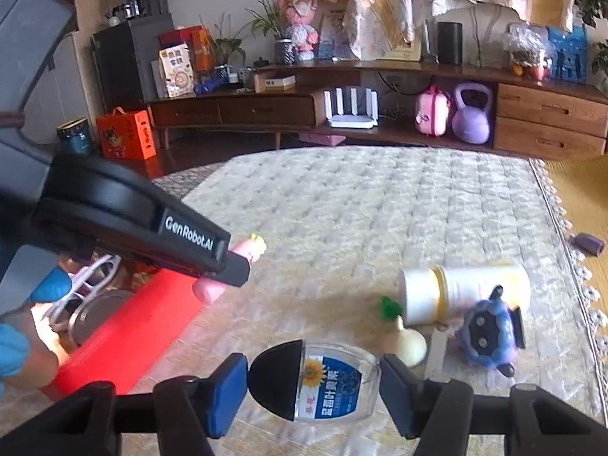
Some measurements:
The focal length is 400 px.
Scanning upward from the bottom edge of the image, which of the pink toy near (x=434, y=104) or the black cap near (x=274, y=373) do you hit first?
A: the black cap
B: the pink toy
Answer:
A: the black cap
Turn this photo 90° to the right: does the black cap near (x=274, y=373) end up below or above the pink toy?
A: below
B: above
Answer:
B: above
Pushing the black cap near (x=274, y=373) over toward the pink toy: right or left, camera view?
A: left
B: right
Answer:
B: right
Flicking between left and right images of a stereo camera here, which would appear to jump less: the pink toy or the black cap near (x=274, y=373)?
A: the pink toy
B: the black cap
Answer:
A: the pink toy
Suppose a sound pulse were emitted from the camera. Which would it hit sooner, the pink toy or the black cap near (x=274, y=373)?
A: the black cap
B: the pink toy
Answer:
A: the black cap
